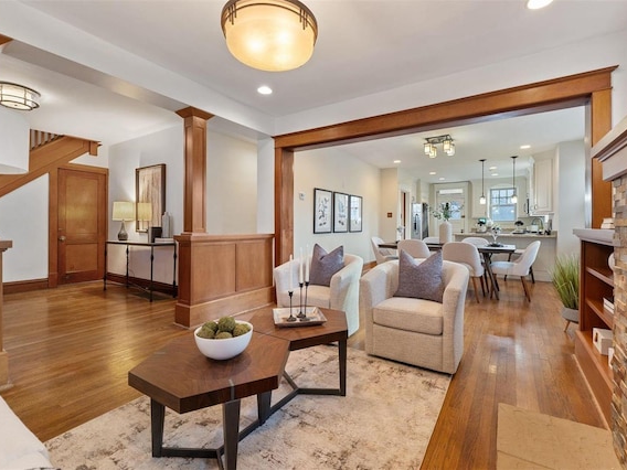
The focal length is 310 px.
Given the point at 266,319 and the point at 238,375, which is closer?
the point at 238,375

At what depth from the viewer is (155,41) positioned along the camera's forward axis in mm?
2621

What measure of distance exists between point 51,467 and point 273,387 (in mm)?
784

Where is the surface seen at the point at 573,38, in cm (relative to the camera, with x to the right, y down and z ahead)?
(213, -161, 243)

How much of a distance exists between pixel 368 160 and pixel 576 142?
394 centimetres

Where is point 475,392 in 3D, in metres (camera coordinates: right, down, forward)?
(1.10, 1.07, 2.05)

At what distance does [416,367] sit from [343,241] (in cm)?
442

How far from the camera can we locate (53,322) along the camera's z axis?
355 centimetres

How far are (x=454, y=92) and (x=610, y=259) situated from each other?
205 centimetres

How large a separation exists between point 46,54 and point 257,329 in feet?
8.44

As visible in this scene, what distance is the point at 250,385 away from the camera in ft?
4.28

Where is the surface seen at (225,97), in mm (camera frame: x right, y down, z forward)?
(-1042, -1644, 3706)

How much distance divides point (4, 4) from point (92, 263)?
16.1 feet

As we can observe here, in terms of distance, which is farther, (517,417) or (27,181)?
(27,181)

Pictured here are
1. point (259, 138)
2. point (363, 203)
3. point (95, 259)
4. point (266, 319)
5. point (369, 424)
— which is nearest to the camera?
point (369, 424)

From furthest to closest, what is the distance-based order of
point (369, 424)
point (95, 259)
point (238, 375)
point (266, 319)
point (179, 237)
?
point (95, 259), point (179, 237), point (266, 319), point (369, 424), point (238, 375)

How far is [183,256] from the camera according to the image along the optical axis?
3.50m

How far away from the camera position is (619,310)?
149 centimetres

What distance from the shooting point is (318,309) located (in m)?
2.35

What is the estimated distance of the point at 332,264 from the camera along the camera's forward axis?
3352 mm

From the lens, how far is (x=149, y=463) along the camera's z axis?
1481 millimetres

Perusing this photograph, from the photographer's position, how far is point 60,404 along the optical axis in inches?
78.3

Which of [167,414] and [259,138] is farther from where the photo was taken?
[259,138]
